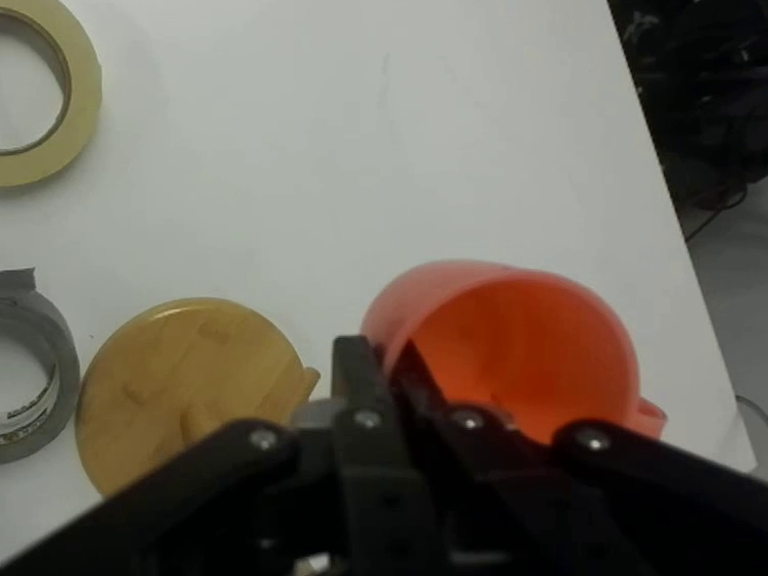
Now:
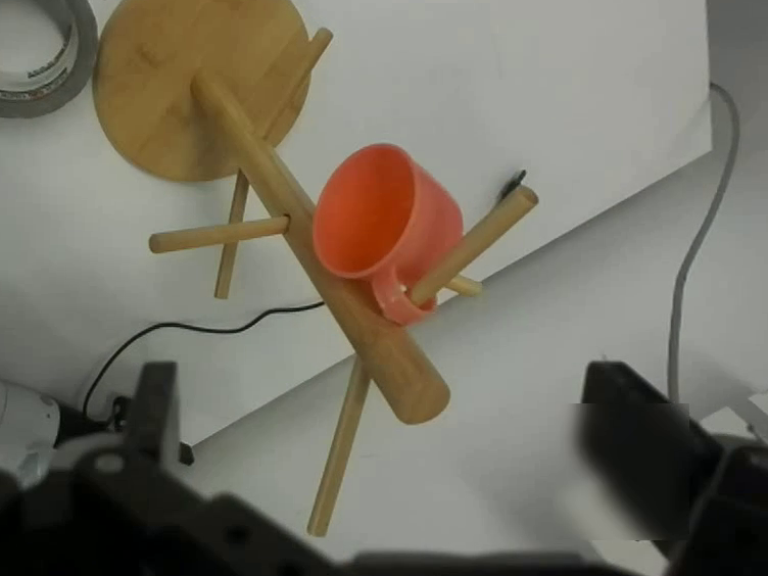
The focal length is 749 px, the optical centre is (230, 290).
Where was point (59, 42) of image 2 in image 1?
[43, 380]
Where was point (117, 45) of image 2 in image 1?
[101, 384]
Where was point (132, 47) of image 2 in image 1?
[116, 386]
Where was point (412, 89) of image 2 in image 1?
hidden
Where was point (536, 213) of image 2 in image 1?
hidden
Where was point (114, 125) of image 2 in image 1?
[97, 465]
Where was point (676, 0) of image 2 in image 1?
[677, 317]
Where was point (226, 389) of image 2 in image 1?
out of view
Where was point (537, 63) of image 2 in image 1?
hidden
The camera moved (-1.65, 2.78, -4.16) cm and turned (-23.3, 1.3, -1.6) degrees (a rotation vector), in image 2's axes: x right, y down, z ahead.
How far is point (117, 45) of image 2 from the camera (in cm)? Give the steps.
In image 1: (101, 384)
Lens distortion: small
Corrected for the turn = (101, 384) rotated by (23.3, -1.3, 1.6) degrees = (80, 69)
Parallax in x = 80 - 117 = -37 px
Pixels from centre = 80 - 230 = -150 px
Depth = (focal length * move right - pixels from centre * move ahead) / parallax = (749 * (-1.65) - (-150) * (-4.16)) / (-37) = (-1235.85 - 624) / (-37) = -1859.85 / (-37) = 50.3 cm
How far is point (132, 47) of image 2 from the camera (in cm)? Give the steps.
In image 1: (116, 386)
Lens distortion: small
Corrected for the turn = (116, 386) rotated by (23.3, -1.3, 1.6) degrees = (96, 71)
Parallax in x = 96 - 132 = -36 px
Pixels from centre = 96 - 230 = -134 px
Depth = (focal length * move right - pixels from centre * move ahead) / parallax = (749 * (-1.65) - (-134) * (-4.16)) / (-36) = (-1235.85 - 557.44) / (-36) = -1793.29 / (-36) = 49.8 cm
